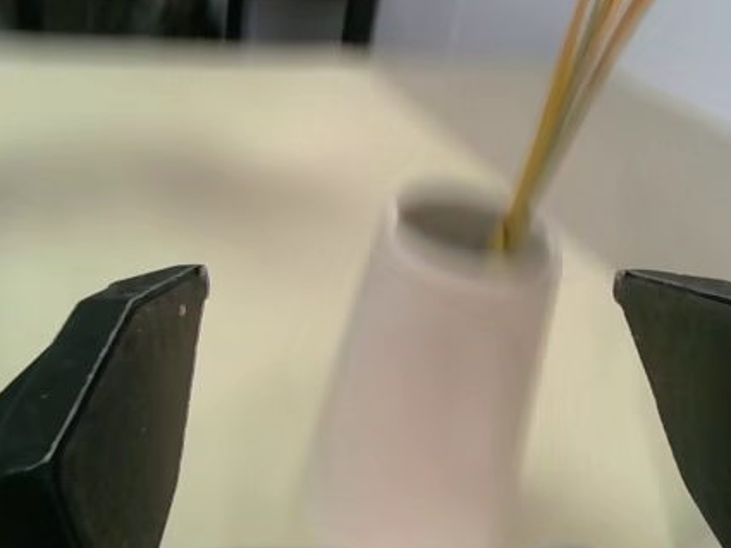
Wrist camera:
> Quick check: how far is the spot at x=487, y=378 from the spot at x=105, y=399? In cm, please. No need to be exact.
16 cm.
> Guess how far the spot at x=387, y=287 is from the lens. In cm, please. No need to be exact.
21 cm.
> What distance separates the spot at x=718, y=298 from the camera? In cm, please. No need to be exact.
8 cm.
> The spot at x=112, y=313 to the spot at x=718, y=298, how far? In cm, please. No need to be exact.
7 cm.
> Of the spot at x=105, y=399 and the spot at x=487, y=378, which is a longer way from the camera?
The spot at x=487, y=378.
